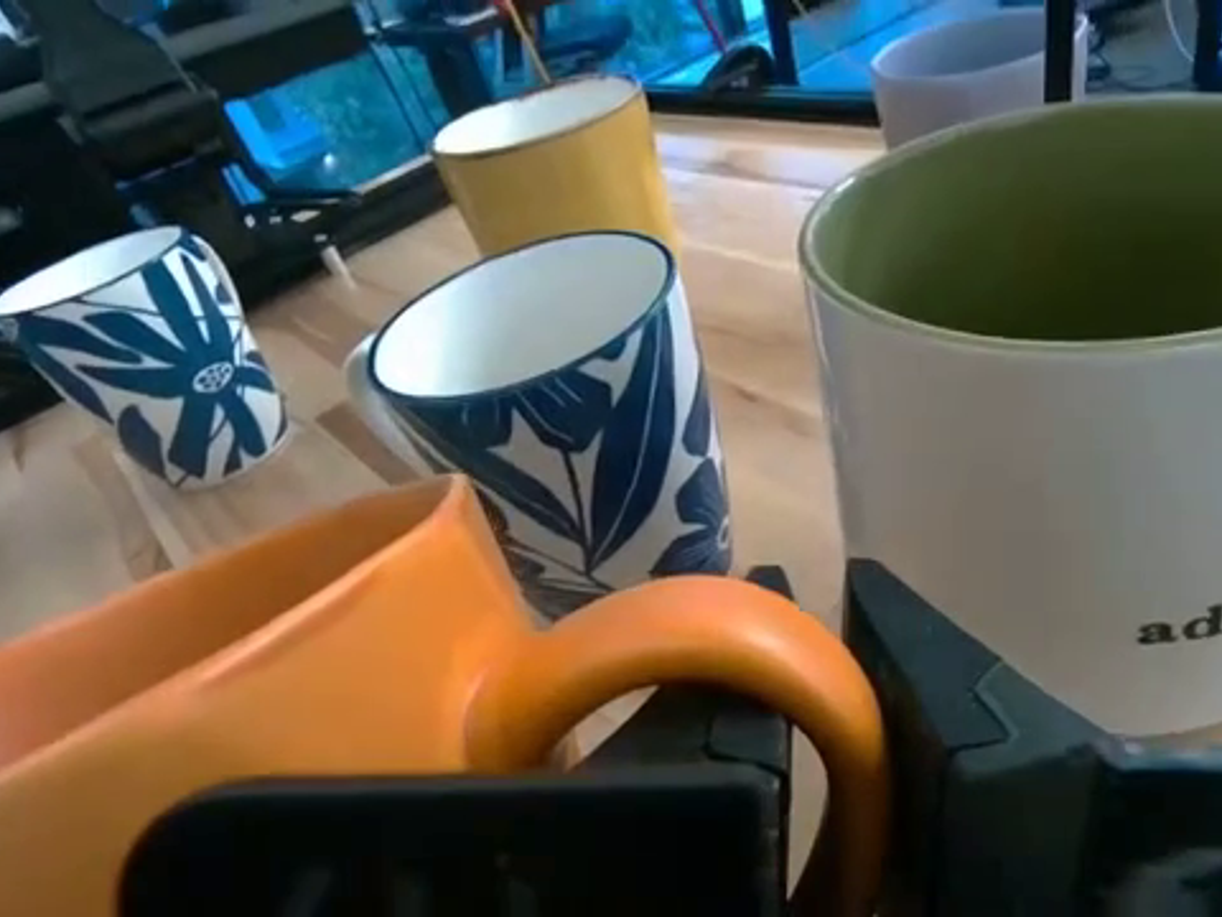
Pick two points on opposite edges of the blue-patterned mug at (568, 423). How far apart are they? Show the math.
Actual size ≈ 7.6 cm
Endpoints: (419, 463), (704, 388)
Size in pixels = √((704 - 419)² + (463 - 388)²) = 295 px
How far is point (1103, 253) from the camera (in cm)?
17.8
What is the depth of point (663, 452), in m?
0.21
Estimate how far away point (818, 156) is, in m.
0.56
